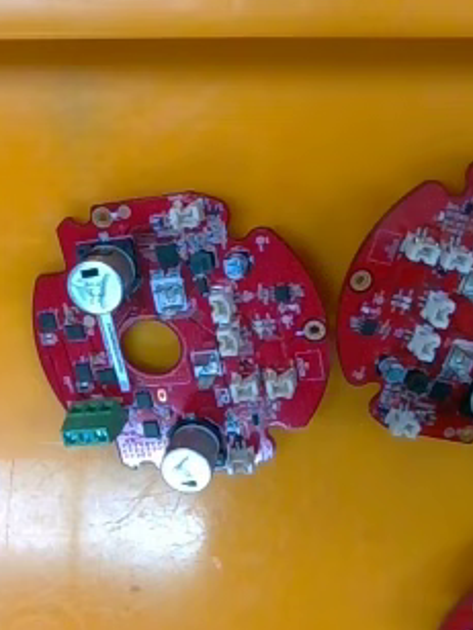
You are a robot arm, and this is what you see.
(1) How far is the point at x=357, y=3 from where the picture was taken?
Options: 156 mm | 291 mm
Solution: 156 mm
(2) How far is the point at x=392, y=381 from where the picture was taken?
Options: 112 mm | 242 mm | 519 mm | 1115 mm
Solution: 242 mm
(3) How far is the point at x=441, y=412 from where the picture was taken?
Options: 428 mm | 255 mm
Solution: 255 mm
